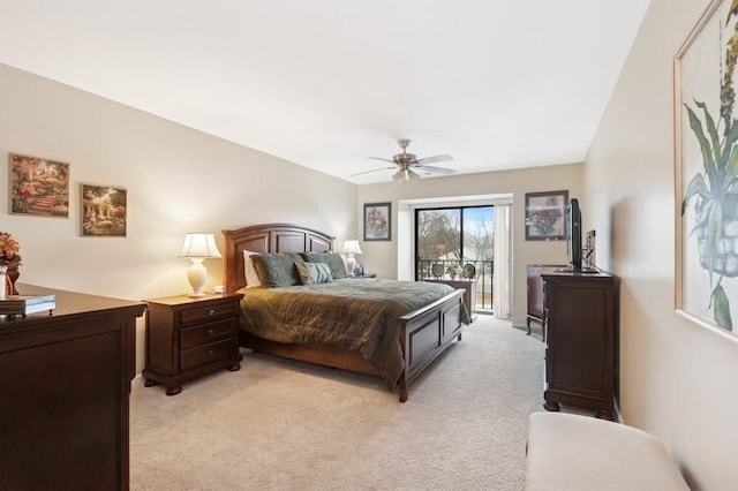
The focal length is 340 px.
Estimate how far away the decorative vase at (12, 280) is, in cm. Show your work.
Opposite edges: (12, 263), (13, 295)
Actual size ≈ 12.6 cm
Size in pixels = √((13 − 12)² + (295 − 263)²) = 32 px
Depth = focal length × actual size ÷ size in pixels = 340 × 12.6 ÷ 32 = 133.9 cm
